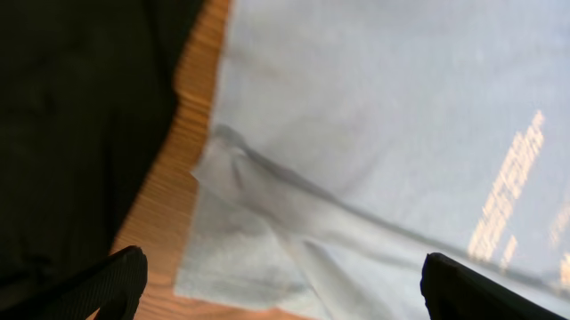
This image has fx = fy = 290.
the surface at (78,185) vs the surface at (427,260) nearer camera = surface at (427,260)
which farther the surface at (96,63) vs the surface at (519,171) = surface at (519,171)
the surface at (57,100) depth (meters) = 0.209
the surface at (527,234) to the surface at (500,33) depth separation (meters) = 0.037
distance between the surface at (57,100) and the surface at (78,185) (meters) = 0.066
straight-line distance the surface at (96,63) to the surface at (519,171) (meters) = 0.350
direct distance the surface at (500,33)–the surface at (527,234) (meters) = 0.179
